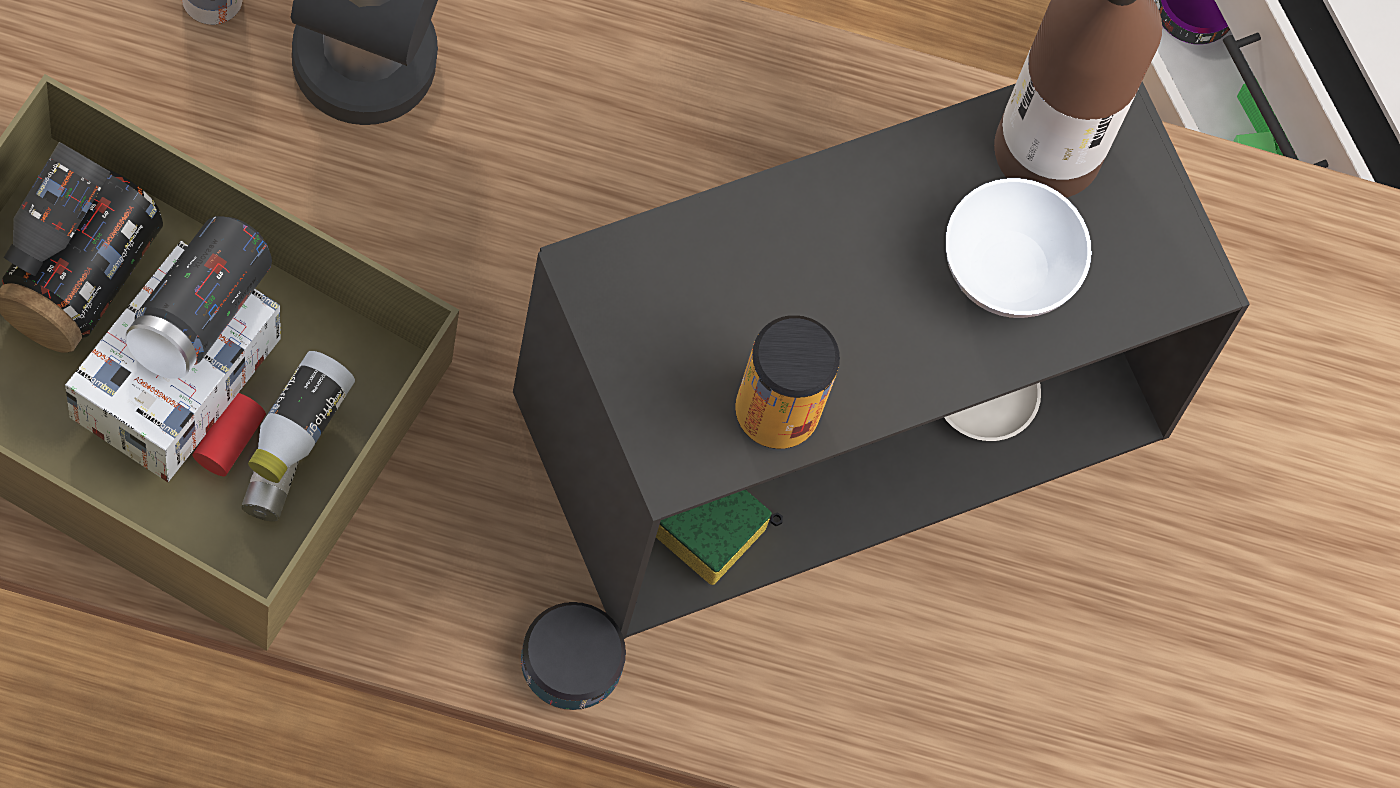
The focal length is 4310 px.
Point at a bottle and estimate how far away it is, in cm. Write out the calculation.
Position in the image: (54, 207)
Edge pixels: (19, 267), (84, 156)
Size in pixels = √((84 - 19)² + (267 - 156)²) = 129 px
True size ≈ 10.6 cm
Depth = focal length · true size / size in pixels = 4310 · 10.6 / 129 = 354.2 cm
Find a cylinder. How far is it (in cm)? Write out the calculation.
Position in the image: (229, 435)
Edge pixels: (207, 468), (252, 400)
Size in pixels = √((252 - 207)² + (468 - 400)²) = 82 px
True size ≈ 6.9 cm
Depth = focal length · true size / size in pixels = 4310 · 6.9 / 82 = 362.7 cm
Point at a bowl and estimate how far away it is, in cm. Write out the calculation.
Position in the image: (1017, 248)
Edge pixels: (946, 248), (1090, 248)
Size in pixels = 1090 - 946 = 144 px
True size ≈ 11.3 cm
Depth = focal length · true size / size in pixels = 4310 · 11.3 / 144 = 338.2 cm
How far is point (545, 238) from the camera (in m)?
3.705
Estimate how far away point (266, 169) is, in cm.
370.0
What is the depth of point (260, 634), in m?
3.518
